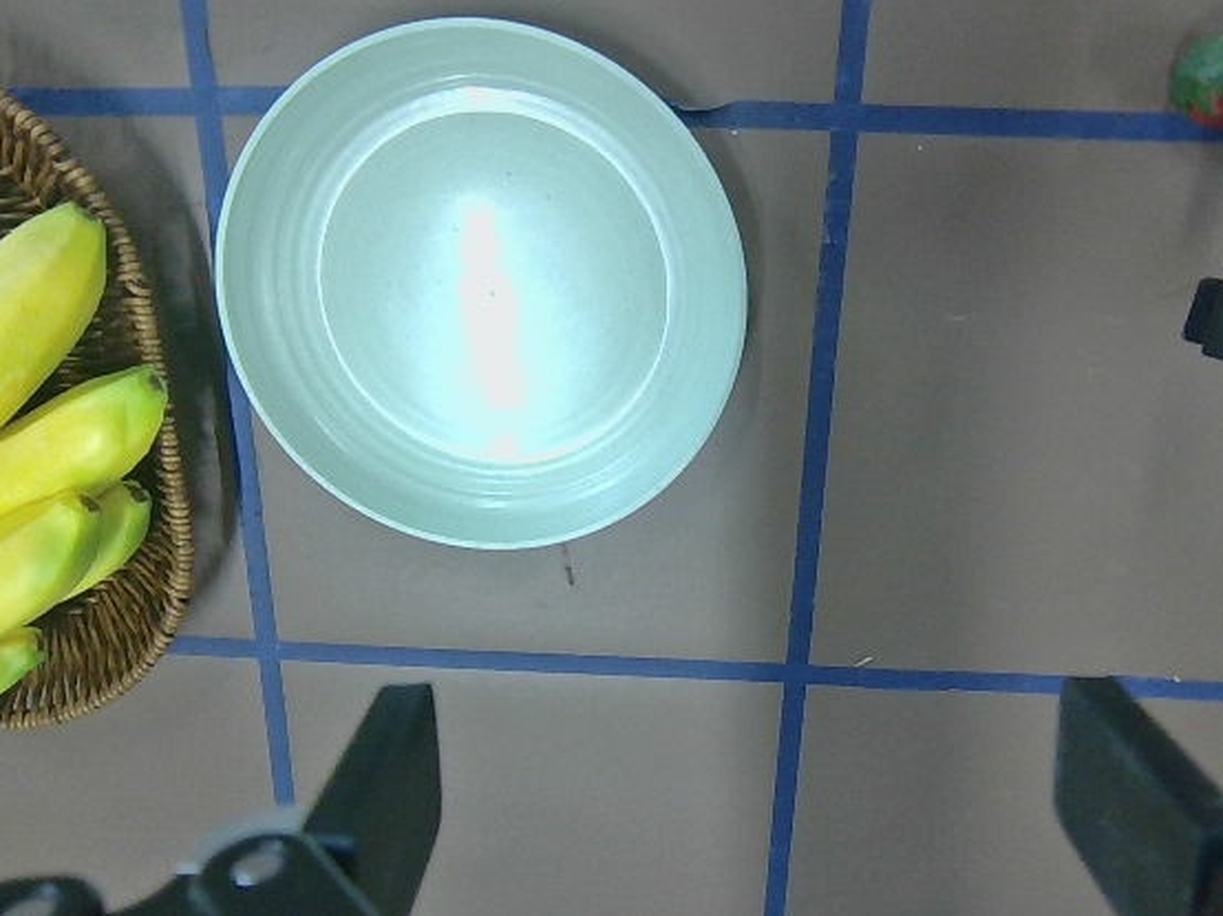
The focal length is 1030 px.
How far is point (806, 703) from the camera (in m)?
0.465
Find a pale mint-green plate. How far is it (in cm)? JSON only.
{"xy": [484, 277], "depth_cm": 39.6}
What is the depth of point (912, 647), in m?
0.454
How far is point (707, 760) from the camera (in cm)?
47.8
